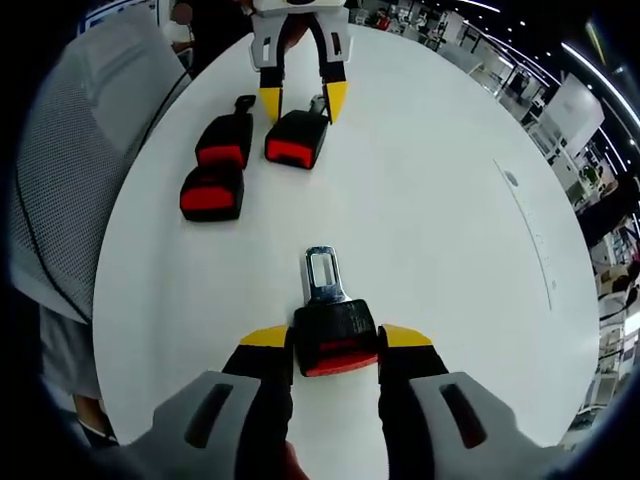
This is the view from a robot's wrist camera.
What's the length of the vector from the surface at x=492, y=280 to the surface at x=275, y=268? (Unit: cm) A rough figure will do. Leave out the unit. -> 23
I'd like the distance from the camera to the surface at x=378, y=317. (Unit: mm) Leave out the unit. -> 151
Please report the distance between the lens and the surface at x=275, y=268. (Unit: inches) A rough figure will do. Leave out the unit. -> 6
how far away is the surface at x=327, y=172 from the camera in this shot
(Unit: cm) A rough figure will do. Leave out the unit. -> 21
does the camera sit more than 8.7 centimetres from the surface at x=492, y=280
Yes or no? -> Yes.
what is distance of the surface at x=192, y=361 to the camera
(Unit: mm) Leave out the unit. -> 110
